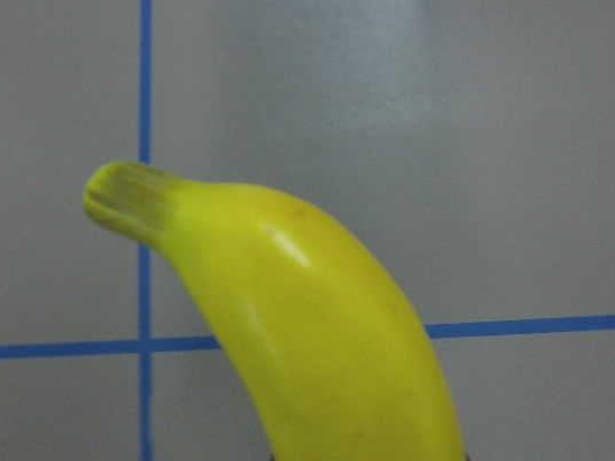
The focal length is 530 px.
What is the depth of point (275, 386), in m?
0.119
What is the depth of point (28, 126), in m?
0.454
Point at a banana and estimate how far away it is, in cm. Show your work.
Location: (325, 340)
Endpoints: (228, 355), (367, 249)
Apparent size = sqrt((367 - 228)^2 + (355 - 249)^2) = 175 px
Actual size: about 4.4 cm
Depth = focal length * actual size / apparent size = 530 * 4.4 / 175 = 13.3 cm
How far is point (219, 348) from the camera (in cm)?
40.6
